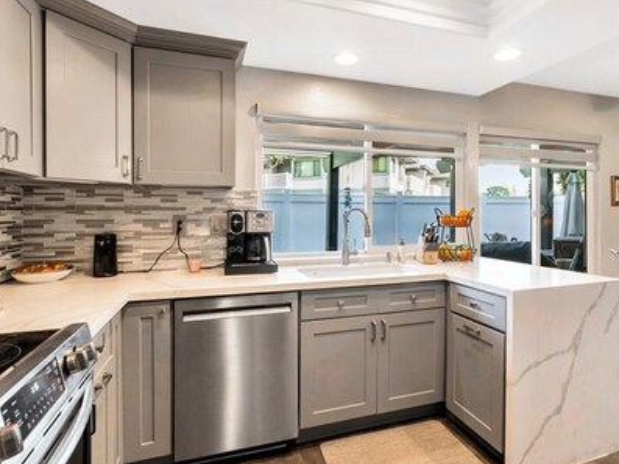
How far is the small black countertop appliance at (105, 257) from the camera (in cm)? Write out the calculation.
Opposite edges: (105, 232), (105, 277)
Real size ~ 25.7 cm
Size in pixels = 277 - 232 = 45 px
Focal length ~ 400 px
Distance = focal length * real size / size in pixels = 400 * 25.7 / 45 = 228.4 cm
